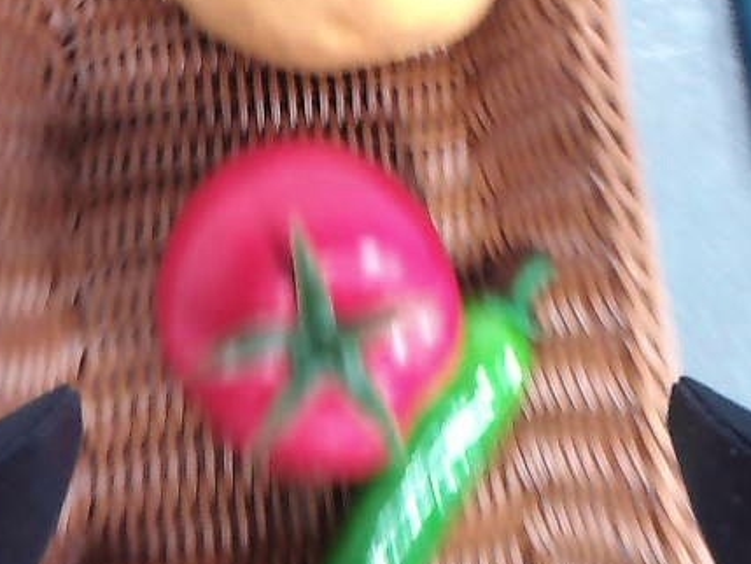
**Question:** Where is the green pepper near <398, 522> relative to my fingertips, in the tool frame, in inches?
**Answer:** 0.2 to the right, 3.4 down and 2.8 forward

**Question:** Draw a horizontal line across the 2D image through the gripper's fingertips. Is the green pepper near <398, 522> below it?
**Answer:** Yes.

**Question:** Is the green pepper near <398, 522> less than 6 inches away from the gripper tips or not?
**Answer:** Yes.

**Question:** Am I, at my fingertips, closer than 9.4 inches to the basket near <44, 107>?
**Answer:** Yes.

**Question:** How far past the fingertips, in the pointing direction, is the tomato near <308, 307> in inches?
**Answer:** 2.2

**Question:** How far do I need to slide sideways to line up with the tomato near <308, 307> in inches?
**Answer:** 0.7 to the left

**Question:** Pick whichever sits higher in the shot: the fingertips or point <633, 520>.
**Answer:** The fingertips.

